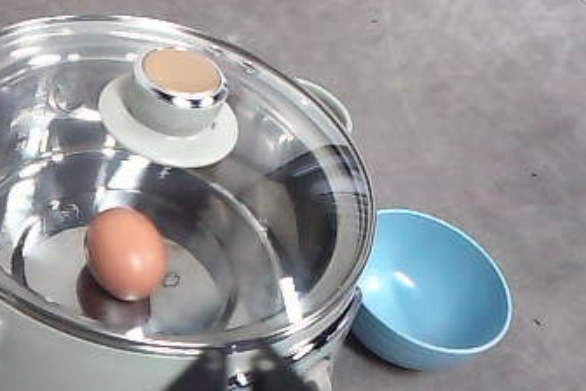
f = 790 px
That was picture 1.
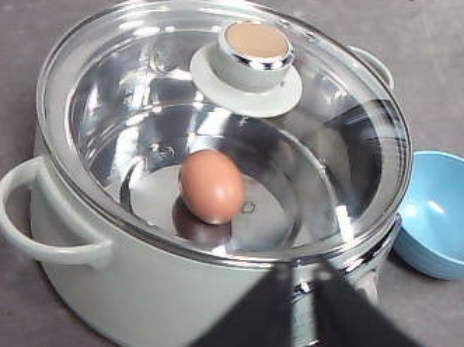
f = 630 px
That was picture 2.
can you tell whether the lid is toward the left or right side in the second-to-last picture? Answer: left
